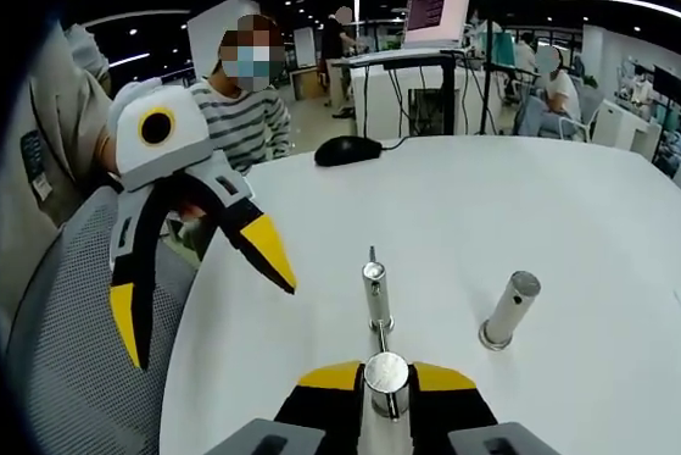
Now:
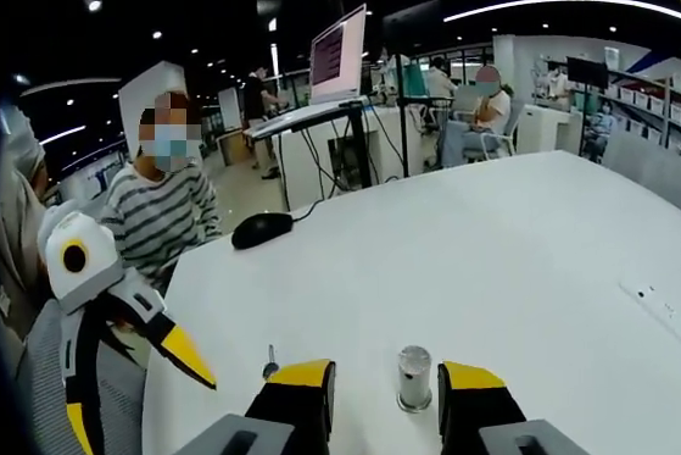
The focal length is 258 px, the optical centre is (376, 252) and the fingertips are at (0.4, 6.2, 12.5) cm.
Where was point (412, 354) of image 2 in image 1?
[523, 279]
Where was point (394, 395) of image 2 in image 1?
[475, 328]
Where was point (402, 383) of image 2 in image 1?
[500, 309]
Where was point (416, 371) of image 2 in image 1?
[525, 296]
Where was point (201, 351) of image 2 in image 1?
[286, 247]
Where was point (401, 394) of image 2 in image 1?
[487, 325]
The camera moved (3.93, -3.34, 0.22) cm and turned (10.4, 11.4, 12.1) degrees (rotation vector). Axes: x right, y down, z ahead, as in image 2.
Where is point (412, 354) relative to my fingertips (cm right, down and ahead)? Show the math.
Match in image 1: (523, 279)
Lens distortion: too large to triangulate
Estimated depth ≈ 13.9 cm
Right of the camera ≈ 2.1 cm
Down from the camera ≈ 5.8 cm
From the fingertips = (right, down, depth) - fingertips = (2.1, 5.8, 13.9) - (0.4, 6.2, 12.5) = (1.7, -0.4, 1.4) cm
If I closed now, would that point be between the fingertips? maybe
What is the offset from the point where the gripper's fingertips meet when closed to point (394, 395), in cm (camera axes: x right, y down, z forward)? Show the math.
Match in image 1: (475, 328)
Lens distortion: too large to triangulate
Estimated depth ≈ 17.8 cm
Right of the camera ≈ 1.3 cm
Down from the camera ≈ 11.1 cm
From the fingertips = (right, down, depth) - fingertips = (1.3, 11.1, 17.8) - (0.4, 6.2, 12.5) = (0.9, 4.9, 5.3) cm
If I closed now, would that point be between the fingertips? no
